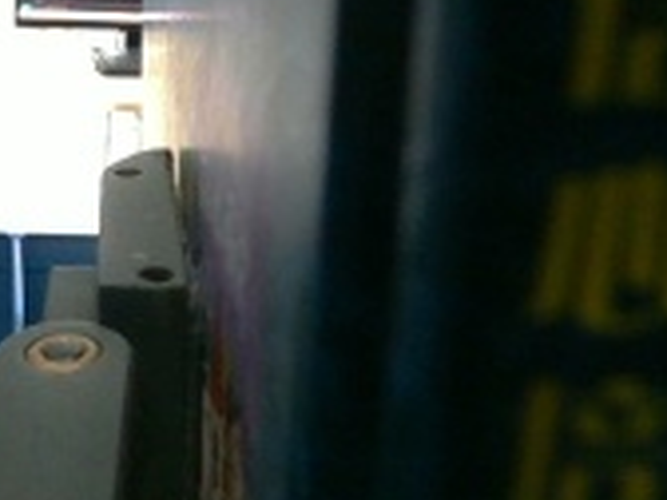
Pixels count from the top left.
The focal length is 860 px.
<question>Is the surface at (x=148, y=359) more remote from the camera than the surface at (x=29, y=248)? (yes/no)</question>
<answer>no</answer>
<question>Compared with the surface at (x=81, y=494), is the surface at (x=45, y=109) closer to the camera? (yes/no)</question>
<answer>no</answer>
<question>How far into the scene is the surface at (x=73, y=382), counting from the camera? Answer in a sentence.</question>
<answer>The depth is 7.5 cm.</answer>
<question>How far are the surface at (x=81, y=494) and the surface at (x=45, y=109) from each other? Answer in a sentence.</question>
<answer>They're about 160.8 cm apart.</answer>
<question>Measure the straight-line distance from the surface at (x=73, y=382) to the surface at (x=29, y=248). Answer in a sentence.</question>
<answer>That's roughly 21.9 cm.</answer>
